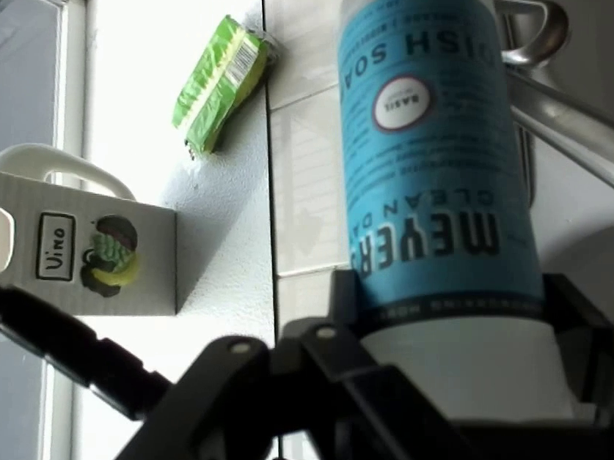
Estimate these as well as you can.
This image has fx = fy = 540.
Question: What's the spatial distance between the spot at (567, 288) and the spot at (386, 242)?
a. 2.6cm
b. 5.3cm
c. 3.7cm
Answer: b

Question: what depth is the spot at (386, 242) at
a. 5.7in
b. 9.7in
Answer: a

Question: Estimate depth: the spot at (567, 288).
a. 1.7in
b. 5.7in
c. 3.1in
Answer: b

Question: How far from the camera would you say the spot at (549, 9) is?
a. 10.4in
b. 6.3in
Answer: a

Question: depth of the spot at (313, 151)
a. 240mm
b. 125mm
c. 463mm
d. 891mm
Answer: c

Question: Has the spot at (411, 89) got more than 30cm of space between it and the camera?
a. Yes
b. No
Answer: b

